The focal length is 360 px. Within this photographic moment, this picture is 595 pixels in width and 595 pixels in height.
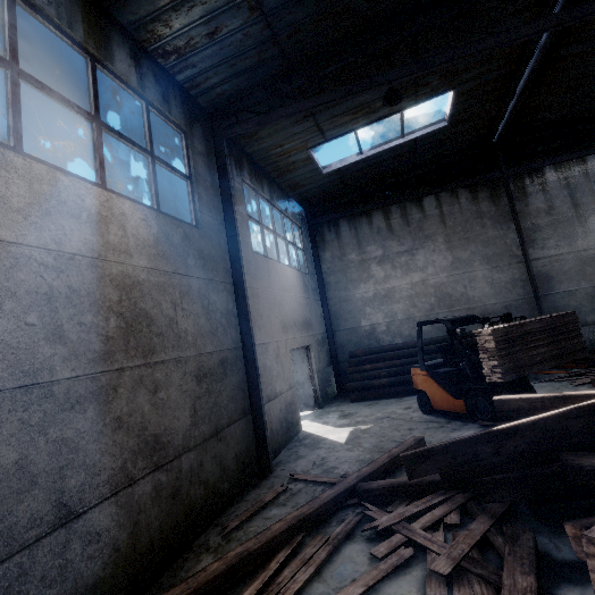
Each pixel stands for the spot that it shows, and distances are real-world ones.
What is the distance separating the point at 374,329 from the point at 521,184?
26.2ft

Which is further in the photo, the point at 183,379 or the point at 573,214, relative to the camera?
the point at 573,214

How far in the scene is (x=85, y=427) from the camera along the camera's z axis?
3929mm

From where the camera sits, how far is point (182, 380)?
559 cm

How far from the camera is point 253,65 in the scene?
282 inches

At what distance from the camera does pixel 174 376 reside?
5.43m

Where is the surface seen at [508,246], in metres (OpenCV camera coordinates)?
(8.03, -1.95, 13.56)

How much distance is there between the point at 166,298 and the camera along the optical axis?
5565 mm

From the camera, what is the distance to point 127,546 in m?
4.19

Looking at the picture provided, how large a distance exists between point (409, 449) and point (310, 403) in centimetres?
611

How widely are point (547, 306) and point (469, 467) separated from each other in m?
11.3

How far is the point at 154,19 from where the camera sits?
226 inches

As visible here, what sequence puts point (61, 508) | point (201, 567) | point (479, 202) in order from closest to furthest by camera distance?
point (61, 508) → point (201, 567) → point (479, 202)

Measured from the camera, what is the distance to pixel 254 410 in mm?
7532

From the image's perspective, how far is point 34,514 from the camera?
10.9ft

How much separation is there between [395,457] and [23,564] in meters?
5.17

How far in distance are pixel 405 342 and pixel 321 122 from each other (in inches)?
315

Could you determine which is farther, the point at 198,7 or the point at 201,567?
the point at 198,7

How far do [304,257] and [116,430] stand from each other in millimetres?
11013

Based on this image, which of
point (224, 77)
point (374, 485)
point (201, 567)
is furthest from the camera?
point (224, 77)

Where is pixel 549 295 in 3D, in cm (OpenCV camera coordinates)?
(921, -8, 1309)

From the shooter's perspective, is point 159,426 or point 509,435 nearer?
point 509,435

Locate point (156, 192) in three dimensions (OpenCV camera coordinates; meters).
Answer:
(-2.30, -1.72, 5.88)
